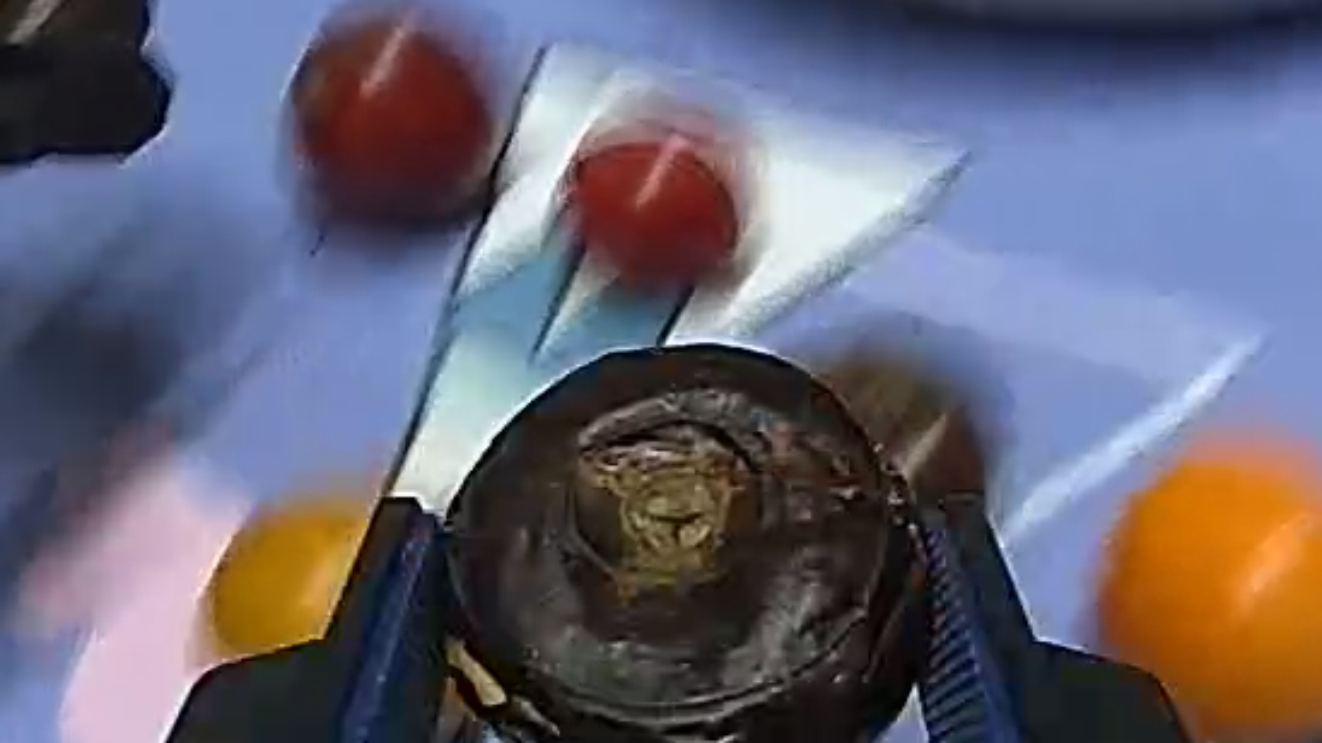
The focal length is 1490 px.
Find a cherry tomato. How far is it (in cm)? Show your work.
Pixel: (654, 203)
Endpoints: (632, 124), (673, 290)
Size in pixels = √((673 − 632)² + (290 − 124)²) = 171 px
True size ≈ 2.7 cm
Depth = focal length × true size ÷ size in pixels = 1490 × 2.7 ÷ 171 = 23.5 cm
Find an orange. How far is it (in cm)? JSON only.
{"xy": [1246, 563], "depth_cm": 15.8}
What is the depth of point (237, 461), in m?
0.229
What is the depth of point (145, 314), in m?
0.258
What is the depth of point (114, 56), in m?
0.198
